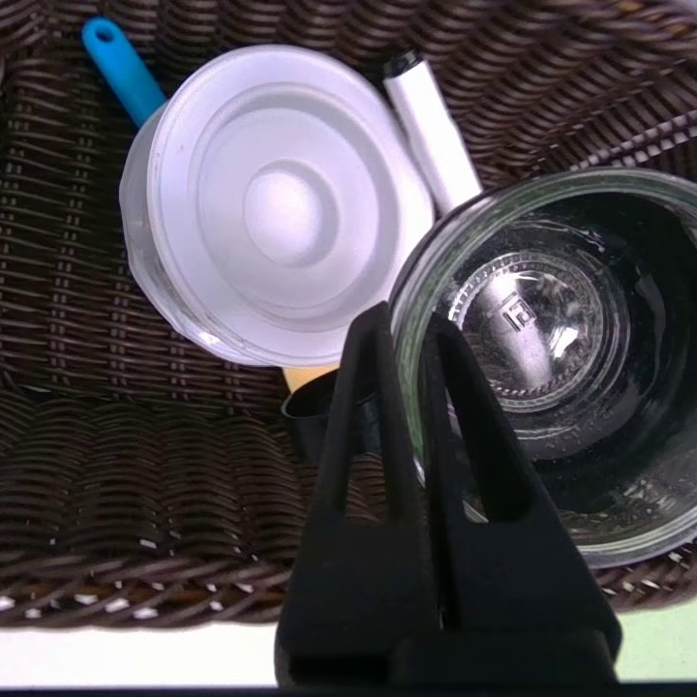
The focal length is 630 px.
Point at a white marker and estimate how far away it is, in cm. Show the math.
Position in the image: (434, 136)
Edge pixels: (407, 140), (453, 121)
Size in pixels = sqrt((453 - 407)^2 + (140 - 121)^2) = 50 px
Real size: about 1.8 cm
Depth = focal length * real size / size in pixels = 630 * 1.8 / 50 = 22.7 cm
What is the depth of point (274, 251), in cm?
22.2
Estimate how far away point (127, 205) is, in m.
0.205
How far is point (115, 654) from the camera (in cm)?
24.4
